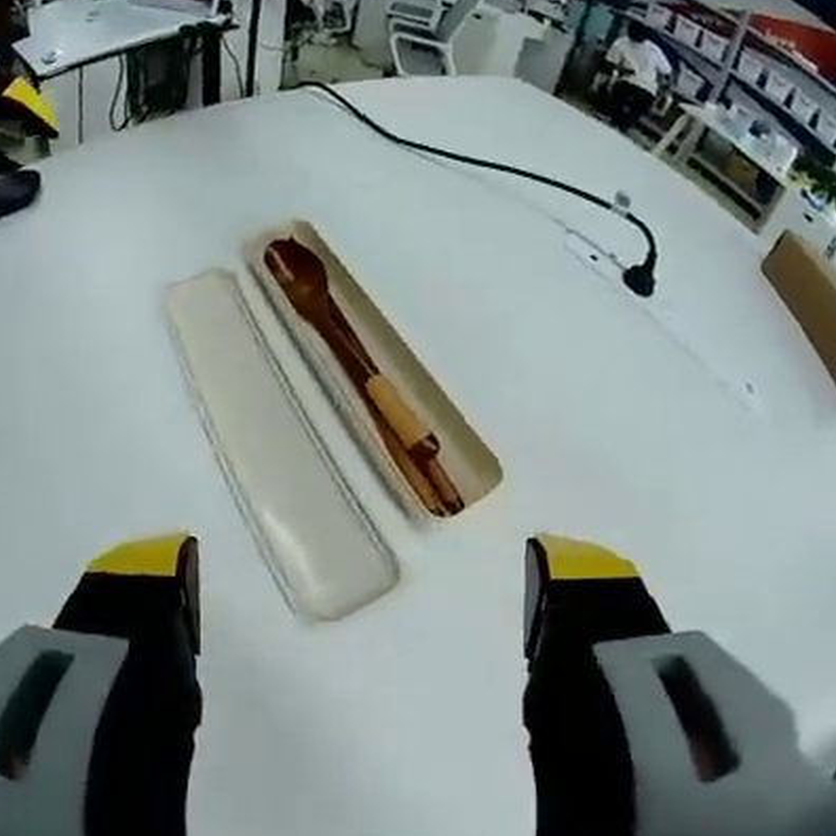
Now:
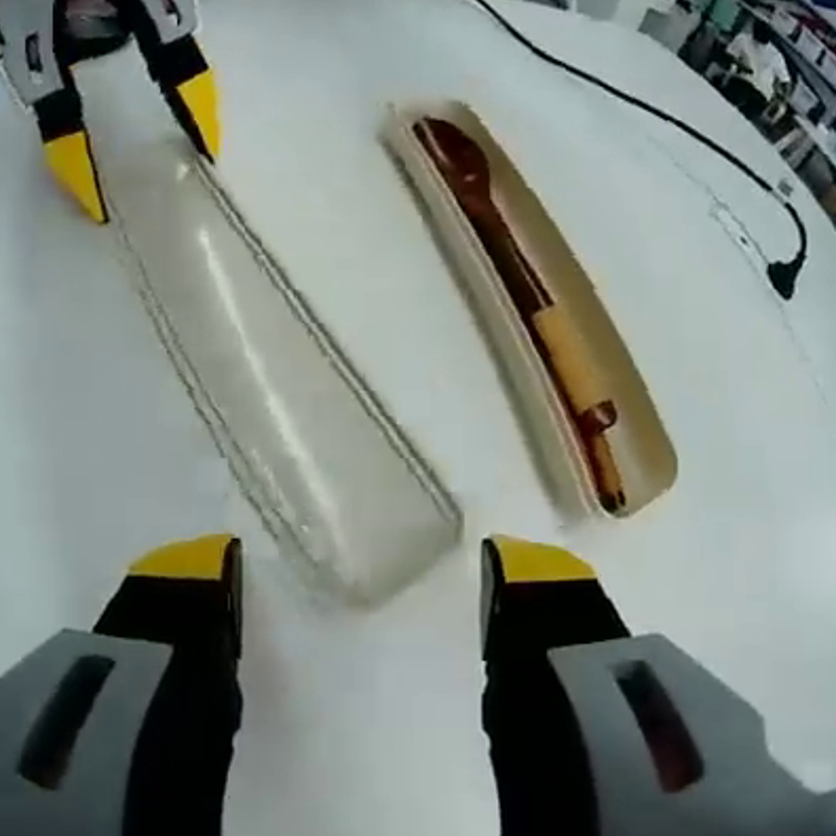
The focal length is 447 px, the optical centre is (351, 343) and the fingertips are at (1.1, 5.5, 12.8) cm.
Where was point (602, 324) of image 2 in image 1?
[423, 375]
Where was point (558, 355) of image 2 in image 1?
[386, 409]
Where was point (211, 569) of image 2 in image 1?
[165, 565]
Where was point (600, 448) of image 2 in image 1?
[435, 470]
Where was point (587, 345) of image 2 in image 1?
[414, 394]
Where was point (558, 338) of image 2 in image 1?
[384, 397]
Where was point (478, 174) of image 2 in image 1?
[315, 282]
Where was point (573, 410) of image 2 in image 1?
[404, 447]
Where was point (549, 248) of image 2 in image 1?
[378, 326]
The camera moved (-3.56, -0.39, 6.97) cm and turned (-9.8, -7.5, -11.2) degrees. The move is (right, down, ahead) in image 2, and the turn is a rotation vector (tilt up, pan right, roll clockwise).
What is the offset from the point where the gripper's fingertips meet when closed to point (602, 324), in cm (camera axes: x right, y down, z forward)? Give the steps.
In image 1: (423, 375)
Lens distortion: too large to triangulate
Estimated depth ≈ 16.8 cm
Right of the camera ≈ 10.6 cm
Down from the camera ≈ -0.8 cm
Offset = (right, down, depth) - fingertips = (10.6, -0.8, 16.8) - (1.1, 5.5, 12.8) = (9.5, -6.3, 4.0) cm
Is that point where the fingertips would close? no
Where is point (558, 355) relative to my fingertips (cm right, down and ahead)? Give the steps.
In image 1: (386, 409)
Lens distortion: too large to triangulate
Estimated depth ≈ 16.2 cm
Right of the camera ≈ 8.1 cm
Down from the camera ≈ 0.5 cm
Offset = (right, down, depth) - fingertips = (8.1, 0.5, 16.2) - (1.1, 5.5, 12.8) = (7.0, -5.0, 3.4) cm
Is that point where the fingertips would close? no
